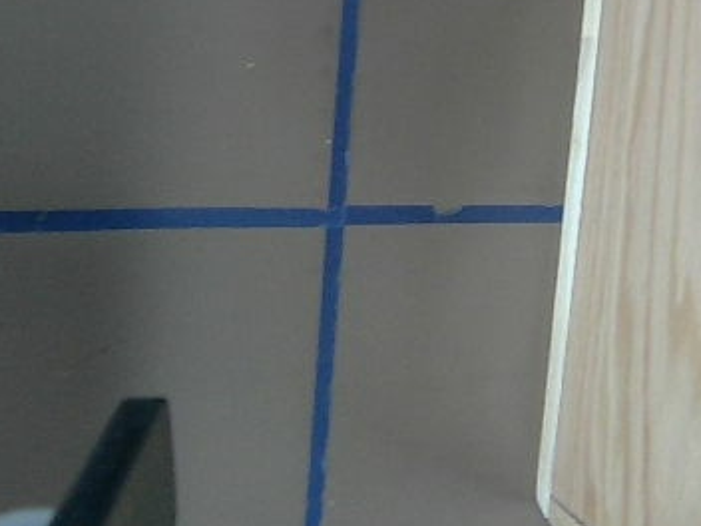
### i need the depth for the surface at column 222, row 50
~17.4 inches

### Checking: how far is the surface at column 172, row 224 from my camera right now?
~17.9 inches

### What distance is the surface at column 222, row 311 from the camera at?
~18.6 inches

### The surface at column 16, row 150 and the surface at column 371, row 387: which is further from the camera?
the surface at column 371, row 387

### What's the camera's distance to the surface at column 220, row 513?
~19.6 inches

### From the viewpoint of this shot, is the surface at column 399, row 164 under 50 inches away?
yes

